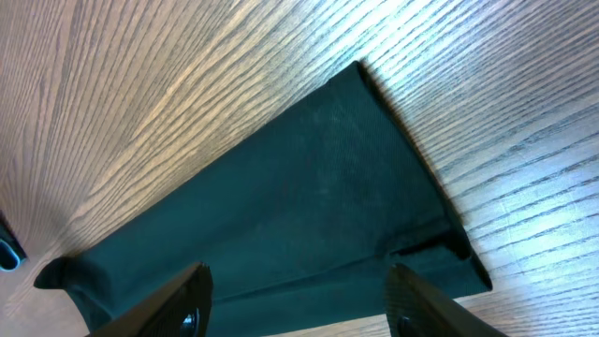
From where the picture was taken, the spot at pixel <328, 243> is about 0.234 meters away.
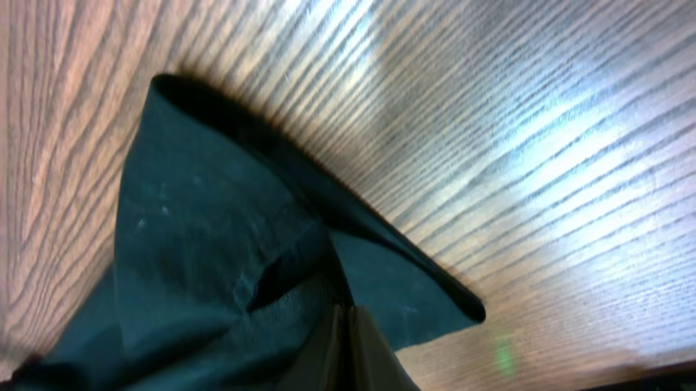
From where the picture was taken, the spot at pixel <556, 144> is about 0.137 meters away.
